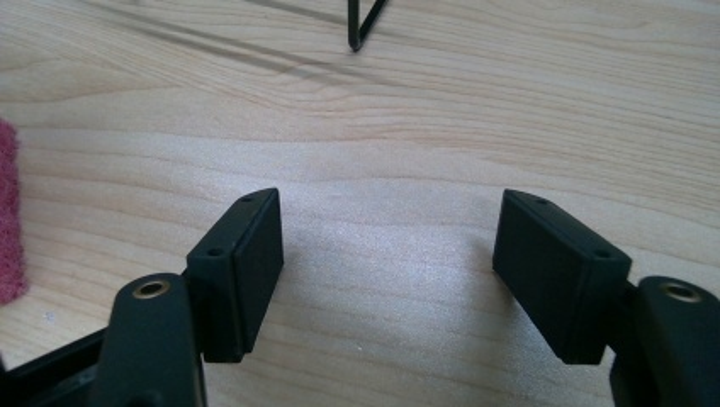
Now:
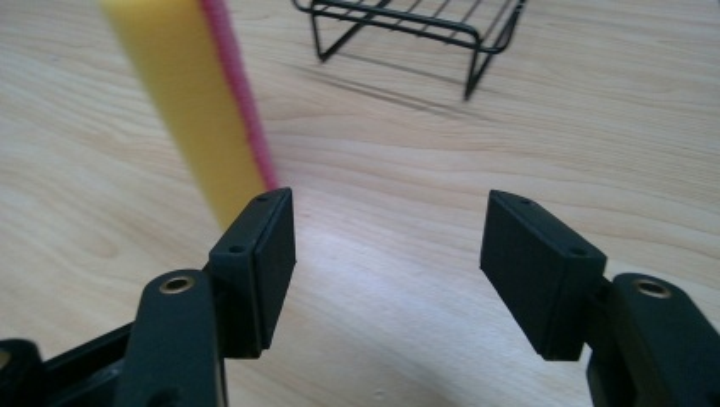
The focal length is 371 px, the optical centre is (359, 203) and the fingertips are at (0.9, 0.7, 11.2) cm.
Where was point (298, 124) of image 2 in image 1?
[79, 108]
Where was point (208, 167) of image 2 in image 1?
out of view
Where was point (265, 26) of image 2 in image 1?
out of view
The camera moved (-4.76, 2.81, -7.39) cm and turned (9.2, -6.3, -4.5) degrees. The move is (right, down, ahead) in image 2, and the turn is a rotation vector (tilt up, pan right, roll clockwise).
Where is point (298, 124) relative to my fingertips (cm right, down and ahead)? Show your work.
Same point in image 1: (79, 108)
Lens distortion: small
Corrected for the turn = (79, 108) rotated by (-9.2, 6.3, 4.5) degrees = (150, 156)
Shift in x = 150 - 298 = -148 px
Pixels from centre = 150 - 359 = -209 px
Depth = (focal length * move right - pixels from centre * move ahead) / shift = (371 * (-4.76) - (-209) * (-7.39)) / (-148) = (-1765.96 - 1544.51) / (-148) = -3310.47 / (-148) = 22.4 cm
Right of the camera = (x - centre x) * depth / focal length = (298 - 359) * 22.4 / 371 = -3.7 cm
Down from the camera = (y - centre y) * depth / focal length = (124 - 203) * 22.4 / 371 = -4.8 cm
From the fingertips = (right, down, depth) - fingertips = (-3.7, -4.8, 22.4) - (0.9, 0.7, 11.2) = (-4.6, -5.5, 11.2) cm
Between the fingers? no
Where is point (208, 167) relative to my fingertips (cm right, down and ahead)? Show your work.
Same point in image 1: out of view, so can't triangulate
Depth ~ 13.8 cm
Right of the camera = (x - centre x) * depth / focal length = (208 - 359) * 13.8 / 371 = -5.6 cm
Down from the camera = (y - centre y) * depth / focal length = (167 - 203) * 13.8 / 371 = -1.3 cm
From the fingertips = (right, down, depth) - fingertips = (-5.6, -1.3, 13.8) - (0.9, 0.7, 11.2) = (-6.5, -2.0, 2.6) cm
Between the fingers? no
